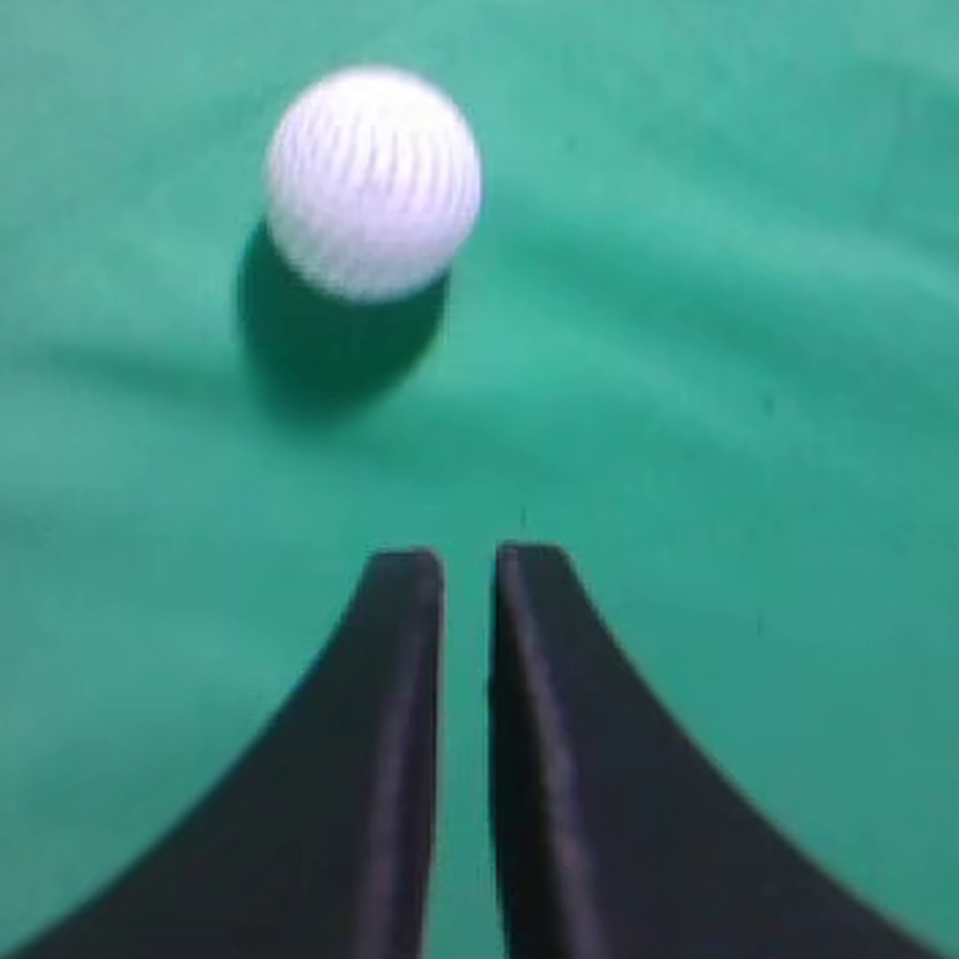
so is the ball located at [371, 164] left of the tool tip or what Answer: Yes
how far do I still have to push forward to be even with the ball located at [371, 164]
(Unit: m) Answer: Roughly 0.121 metres
